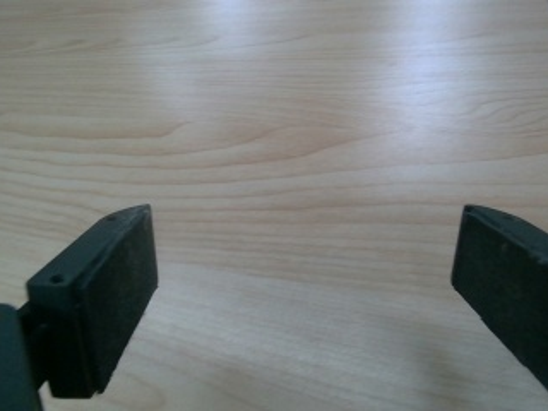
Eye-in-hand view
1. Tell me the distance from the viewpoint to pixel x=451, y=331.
roughly 117 millimeters
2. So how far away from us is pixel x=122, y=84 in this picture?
roughly 249 millimeters
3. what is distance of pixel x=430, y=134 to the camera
roughly 173 millimeters
